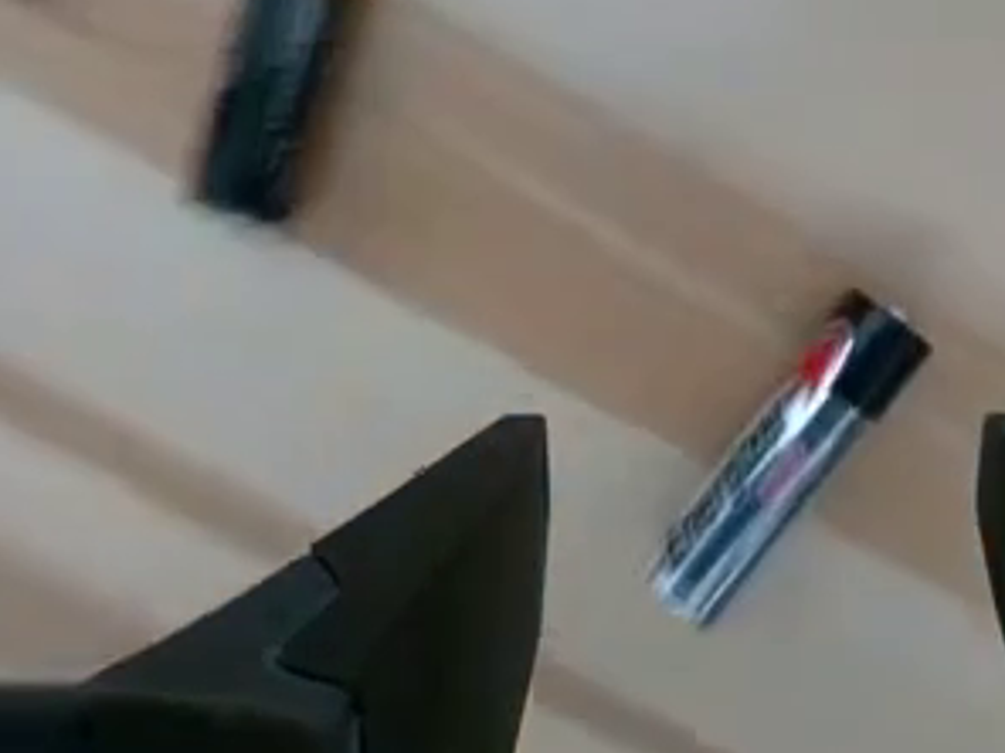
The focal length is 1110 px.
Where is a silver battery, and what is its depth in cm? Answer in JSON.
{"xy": [786, 466], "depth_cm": 14.2}
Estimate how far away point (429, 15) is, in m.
0.151
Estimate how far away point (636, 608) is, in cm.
15.9
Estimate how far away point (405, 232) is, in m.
0.154
